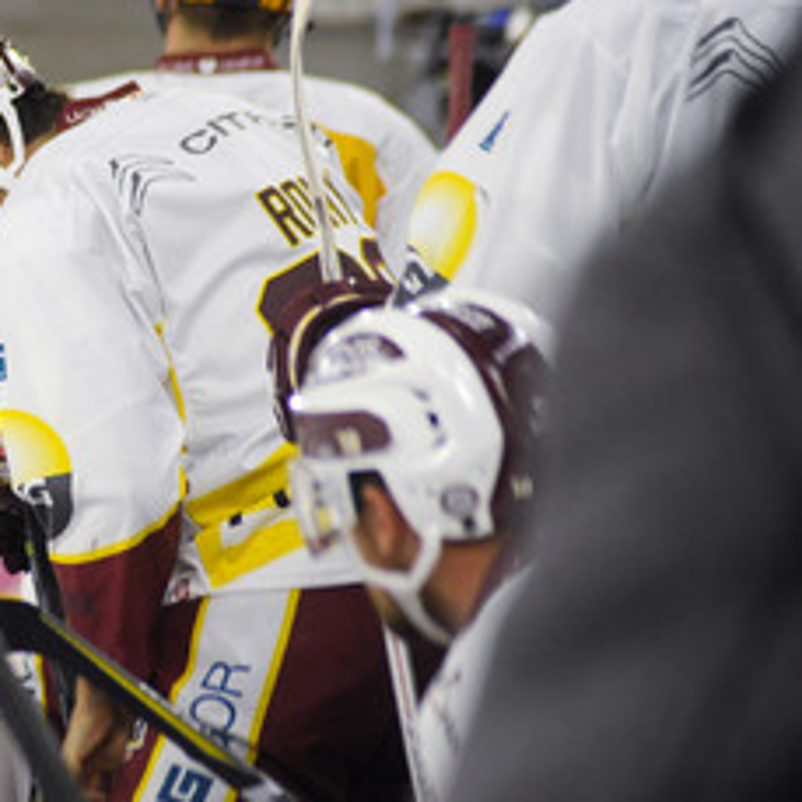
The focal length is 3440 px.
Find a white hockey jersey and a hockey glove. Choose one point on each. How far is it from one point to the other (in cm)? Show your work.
White hockey jersey: at (159, 351), depth ≈ 406.6 cm
Hockey glove: at (1, 516), depth ≈ 441.1 cm
Offset in the image plane ≈ 28.5 cm
Depth offset = 441.1 - 406.6 = 34.5 cm
Total distance = sqrt(offset in the image plane^2 + depth offset^2) = sqrt(28.5^2 + 34.5^2) = 44.7 cm
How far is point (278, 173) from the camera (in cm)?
421.8
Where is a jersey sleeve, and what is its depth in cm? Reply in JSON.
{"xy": [89, 418], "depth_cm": 395.7}
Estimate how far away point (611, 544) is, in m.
2.02
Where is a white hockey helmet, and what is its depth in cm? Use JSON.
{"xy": [422, 425], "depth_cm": 302.2}
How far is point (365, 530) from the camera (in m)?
3.05
